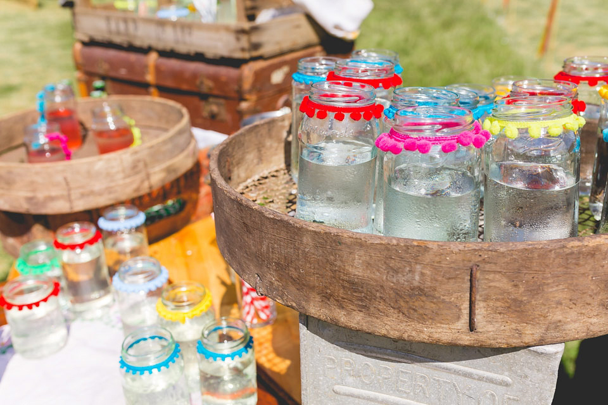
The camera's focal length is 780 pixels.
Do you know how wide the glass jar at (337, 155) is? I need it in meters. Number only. 0.07
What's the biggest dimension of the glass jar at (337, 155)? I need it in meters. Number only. 0.13
